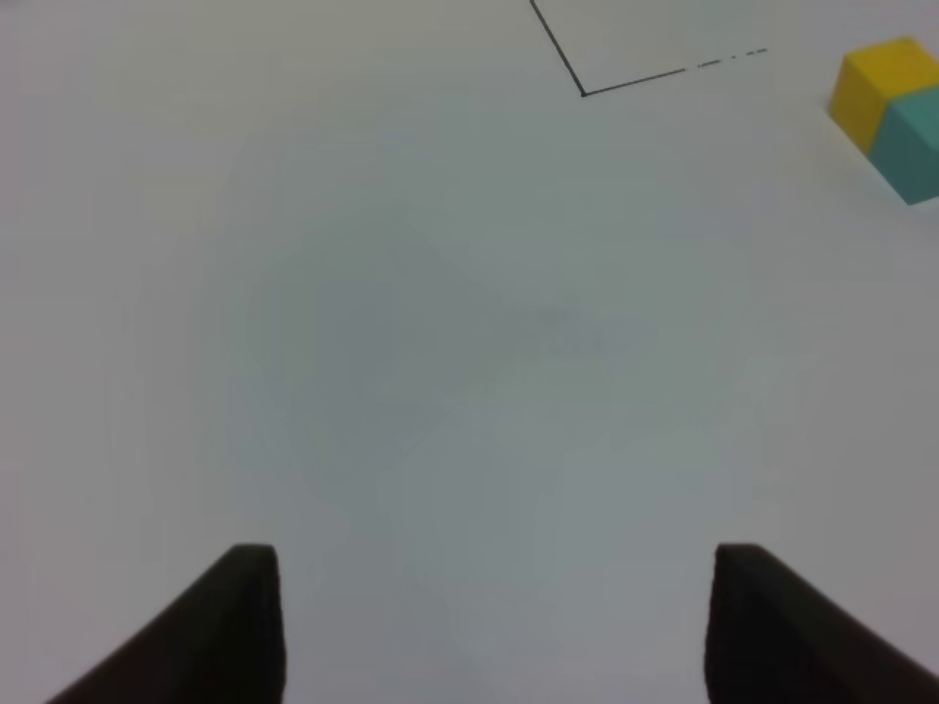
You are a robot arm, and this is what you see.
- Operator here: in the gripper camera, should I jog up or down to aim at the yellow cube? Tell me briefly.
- Shift up.
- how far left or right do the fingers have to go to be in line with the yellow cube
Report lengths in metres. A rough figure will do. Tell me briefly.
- Something like 0.21 m to the right.
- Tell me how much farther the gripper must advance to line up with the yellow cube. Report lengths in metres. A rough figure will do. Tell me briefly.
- 0.39 m ahead.
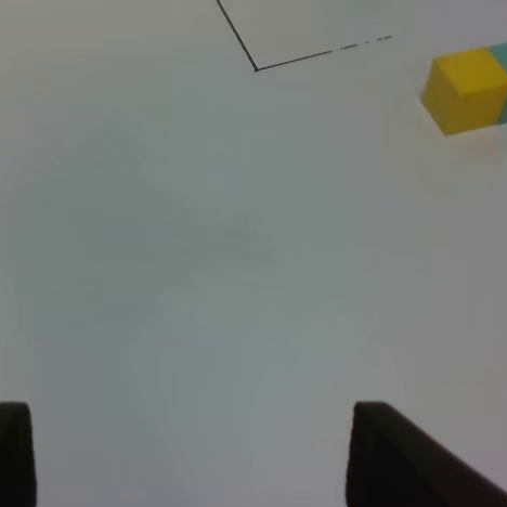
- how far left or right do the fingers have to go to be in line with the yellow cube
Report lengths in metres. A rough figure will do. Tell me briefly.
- Something like 0.20 m to the right.
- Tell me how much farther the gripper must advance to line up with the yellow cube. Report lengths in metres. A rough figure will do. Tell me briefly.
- 0.37 m ahead.
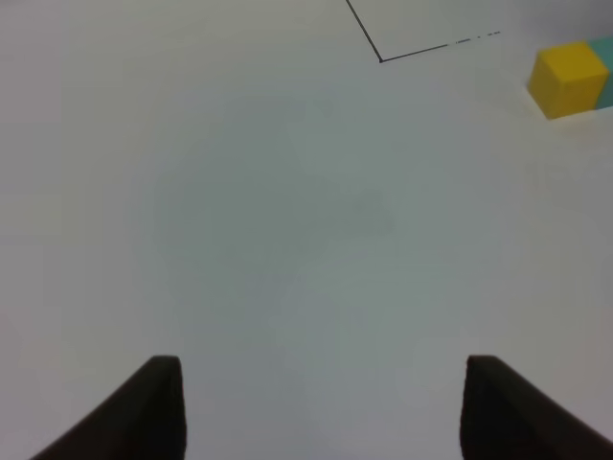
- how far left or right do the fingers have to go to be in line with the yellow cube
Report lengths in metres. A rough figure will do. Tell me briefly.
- Something like 0.20 m to the right.
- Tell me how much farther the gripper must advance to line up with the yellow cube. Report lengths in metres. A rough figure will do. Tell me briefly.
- 0.37 m ahead.
